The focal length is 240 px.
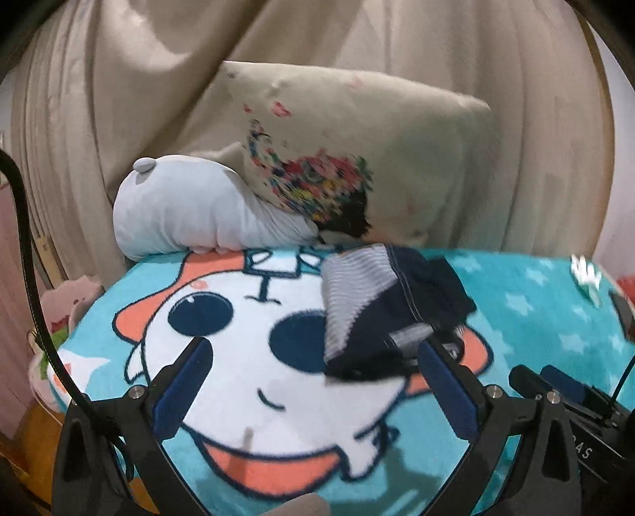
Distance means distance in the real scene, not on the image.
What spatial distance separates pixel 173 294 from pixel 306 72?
1.229ft

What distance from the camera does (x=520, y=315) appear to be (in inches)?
9.43

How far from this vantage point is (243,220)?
379 mm

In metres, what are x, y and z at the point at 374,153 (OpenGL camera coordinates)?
(0.074, 0.142, -0.276)

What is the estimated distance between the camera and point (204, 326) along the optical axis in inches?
10.88

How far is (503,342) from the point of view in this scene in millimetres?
212

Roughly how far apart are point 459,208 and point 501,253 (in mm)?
139

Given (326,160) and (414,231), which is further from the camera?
(414,231)

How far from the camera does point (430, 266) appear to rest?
0.840ft

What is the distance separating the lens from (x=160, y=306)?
0.310 m

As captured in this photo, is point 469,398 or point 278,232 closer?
point 469,398

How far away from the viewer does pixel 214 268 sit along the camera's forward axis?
0.391 metres

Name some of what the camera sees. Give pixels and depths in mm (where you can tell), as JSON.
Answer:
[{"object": "white plush", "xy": [187, 210], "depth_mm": 354}, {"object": "floral pillow", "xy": [357, 159], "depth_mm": 286}, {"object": "teal cartoon blanket", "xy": [536, 318]}, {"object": "pants", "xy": [381, 306], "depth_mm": 233}]

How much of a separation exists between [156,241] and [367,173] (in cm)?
39.0

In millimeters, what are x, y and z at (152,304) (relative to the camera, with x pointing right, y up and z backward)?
(-253, -59, -313)

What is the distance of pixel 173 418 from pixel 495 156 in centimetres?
49.1

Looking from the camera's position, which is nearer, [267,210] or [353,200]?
[353,200]

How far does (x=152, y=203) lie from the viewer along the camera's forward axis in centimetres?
34.6
